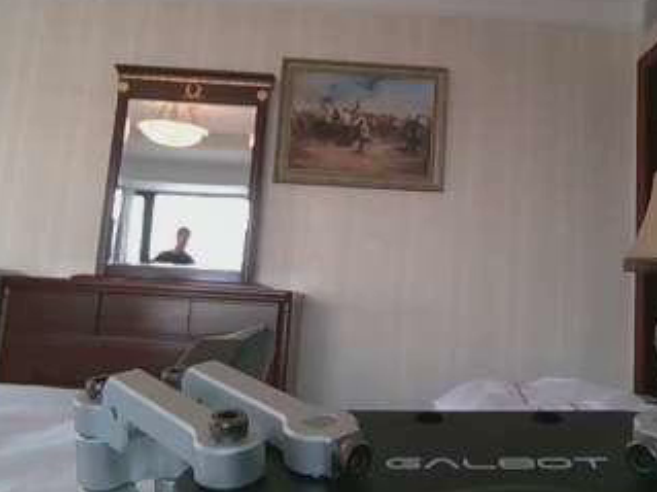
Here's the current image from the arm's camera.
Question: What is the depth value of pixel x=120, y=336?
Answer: 329.0 cm

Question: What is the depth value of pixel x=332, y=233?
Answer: 373.9 cm

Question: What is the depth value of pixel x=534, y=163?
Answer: 370.7 cm

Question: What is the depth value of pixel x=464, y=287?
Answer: 368.9 cm

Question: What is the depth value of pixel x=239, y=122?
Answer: 375.7 cm

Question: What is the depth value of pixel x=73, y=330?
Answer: 330.2 cm

